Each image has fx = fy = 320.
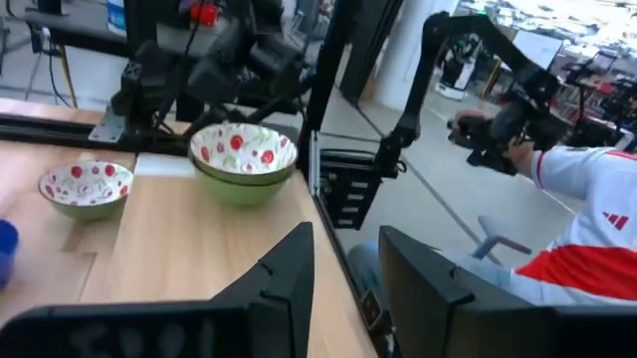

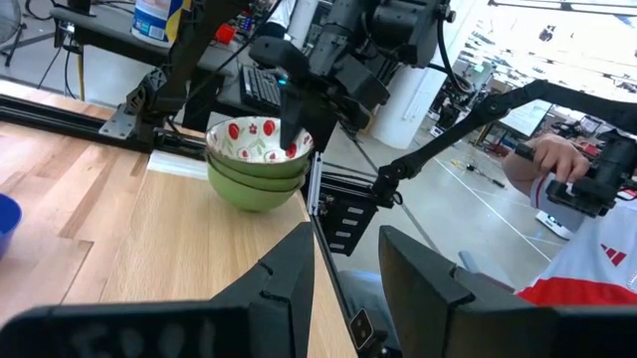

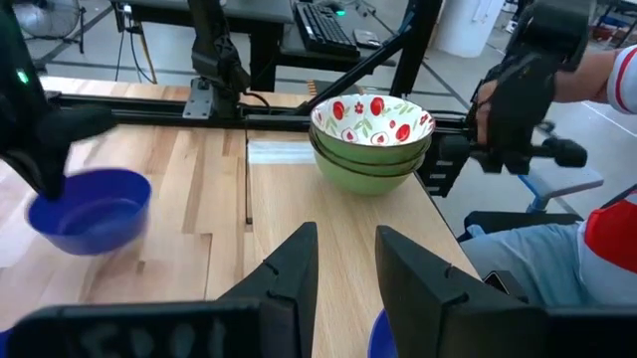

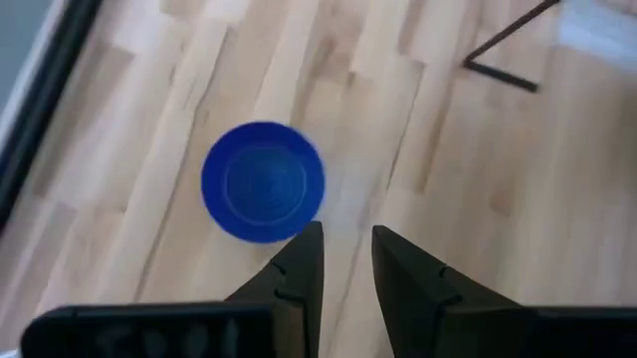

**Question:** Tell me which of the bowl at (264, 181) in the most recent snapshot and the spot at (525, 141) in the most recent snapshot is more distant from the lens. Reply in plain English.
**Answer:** That would be the spot at (525, 141) in the most recent snapshot.

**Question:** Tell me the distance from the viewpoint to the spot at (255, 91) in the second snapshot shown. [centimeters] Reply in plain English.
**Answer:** I'd estimate 108.1 cm.

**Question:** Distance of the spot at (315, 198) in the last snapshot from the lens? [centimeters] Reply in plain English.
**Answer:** The camera is 33.7 cm from the spot at (315, 198) in the last snapshot.

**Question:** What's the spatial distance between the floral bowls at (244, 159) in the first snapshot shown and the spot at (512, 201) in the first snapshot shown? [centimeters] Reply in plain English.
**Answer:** Estimated: 349.7 cm.

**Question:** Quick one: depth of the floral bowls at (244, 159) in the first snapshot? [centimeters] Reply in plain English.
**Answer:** 40.0 cm or so.

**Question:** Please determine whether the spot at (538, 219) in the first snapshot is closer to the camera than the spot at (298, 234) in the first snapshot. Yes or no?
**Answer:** No.

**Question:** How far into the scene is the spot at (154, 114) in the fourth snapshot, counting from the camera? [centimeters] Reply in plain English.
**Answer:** The spot at (154, 114) in the fourth snapshot sits about 34.5 cm away.

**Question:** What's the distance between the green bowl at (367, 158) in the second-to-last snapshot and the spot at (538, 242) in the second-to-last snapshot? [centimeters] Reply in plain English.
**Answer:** Looks like 58.8 cm.

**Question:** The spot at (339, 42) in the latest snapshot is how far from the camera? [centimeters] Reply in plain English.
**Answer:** I'd estimate 38.1 cm.

